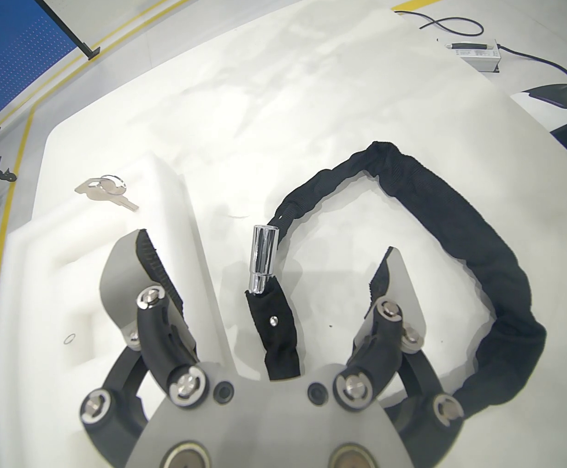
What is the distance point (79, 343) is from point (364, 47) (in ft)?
1.469

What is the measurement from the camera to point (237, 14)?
1557 mm

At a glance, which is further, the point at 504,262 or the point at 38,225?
the point at 38,225

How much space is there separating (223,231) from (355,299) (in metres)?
0.133

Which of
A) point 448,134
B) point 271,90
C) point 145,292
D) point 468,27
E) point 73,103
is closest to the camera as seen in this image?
point 145,292

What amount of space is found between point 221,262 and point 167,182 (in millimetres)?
101

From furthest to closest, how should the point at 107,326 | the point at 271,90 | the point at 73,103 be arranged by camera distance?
the point at 73,103
the point at 271,90
the point at 107,326

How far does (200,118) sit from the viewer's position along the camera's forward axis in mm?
285

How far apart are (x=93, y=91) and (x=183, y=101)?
2.209 metres

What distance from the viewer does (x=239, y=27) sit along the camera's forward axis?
1.150 feet

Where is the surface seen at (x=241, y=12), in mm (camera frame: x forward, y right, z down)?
(1564, -312, -1662)

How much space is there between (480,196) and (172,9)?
2927mm

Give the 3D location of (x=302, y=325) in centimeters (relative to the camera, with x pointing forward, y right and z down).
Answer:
(17.1, 1.5, 7.1)

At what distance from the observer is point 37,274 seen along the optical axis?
7.73 inches

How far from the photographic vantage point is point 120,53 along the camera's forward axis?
1.800 meters

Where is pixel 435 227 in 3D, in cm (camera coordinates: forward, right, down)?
(17.2, 11.7, -0.5)

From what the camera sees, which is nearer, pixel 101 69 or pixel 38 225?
pixel 38 225

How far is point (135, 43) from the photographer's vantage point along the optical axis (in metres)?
1.803

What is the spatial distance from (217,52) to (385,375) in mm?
447

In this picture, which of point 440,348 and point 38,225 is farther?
point 38,225

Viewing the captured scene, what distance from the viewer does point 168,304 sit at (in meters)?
0.083

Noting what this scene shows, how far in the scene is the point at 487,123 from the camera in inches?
8.11

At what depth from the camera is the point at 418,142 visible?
0.213 m
